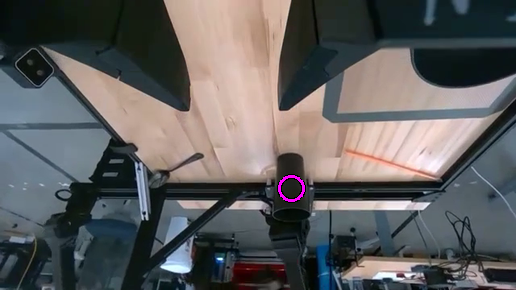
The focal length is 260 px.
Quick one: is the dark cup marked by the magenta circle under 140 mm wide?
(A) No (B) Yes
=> B
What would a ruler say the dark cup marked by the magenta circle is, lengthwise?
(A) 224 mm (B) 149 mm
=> B
